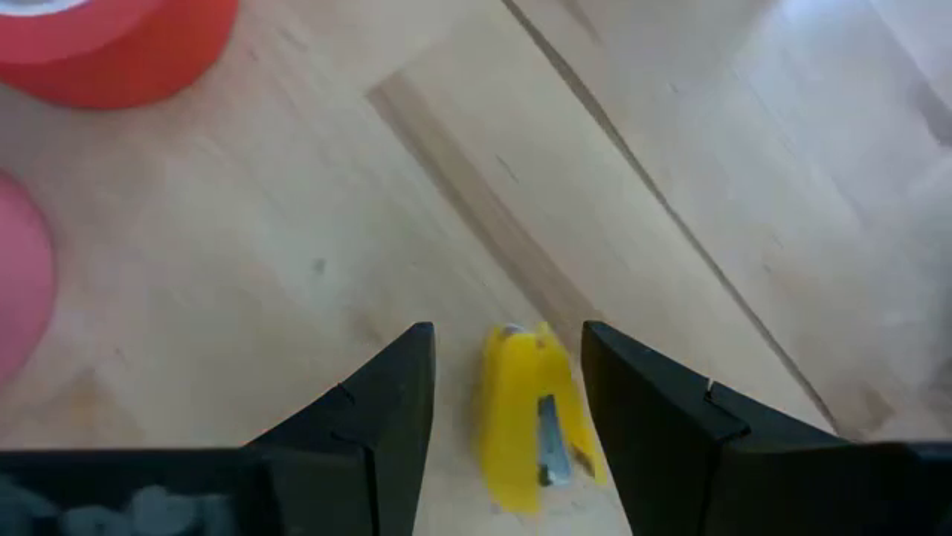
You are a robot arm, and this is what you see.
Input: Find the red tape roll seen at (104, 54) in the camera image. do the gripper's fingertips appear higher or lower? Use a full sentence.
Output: The gripper's fingertips are lower in the camera image.
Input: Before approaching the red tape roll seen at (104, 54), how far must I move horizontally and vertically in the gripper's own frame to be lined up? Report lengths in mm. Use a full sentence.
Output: To line the gripper up with the red tape roll seen at (104, 54) in its own frame, it should move 81 mm to the left and 62 mm up.
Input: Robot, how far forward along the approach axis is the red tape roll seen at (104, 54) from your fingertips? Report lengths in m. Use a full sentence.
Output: Projected onto the approach axis, the distance from the fingertips to the red tape roll seen at (104, 54) comes to 0.005 m.
